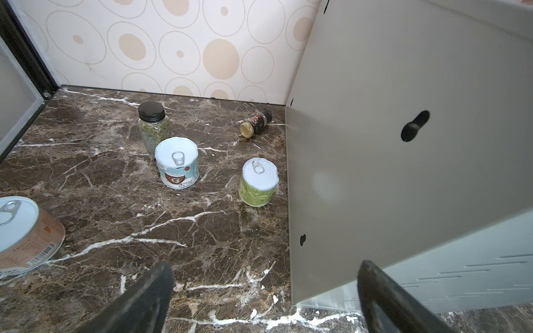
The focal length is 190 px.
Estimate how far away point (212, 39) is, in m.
0.51
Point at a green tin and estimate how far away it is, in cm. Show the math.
Location: (258, 183)
Edges: (254, 206), (264, 158)
Span in pixels = sqrt((264 - 254)**2 + (206 - 158)**2) = 49 px
Real span ~ 9.6 cm
Distance = focal length * real span / span in pixels = 190 * 9.6 / 49 = 37.2 cm
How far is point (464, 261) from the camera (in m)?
0.12
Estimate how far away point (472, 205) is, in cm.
9.7
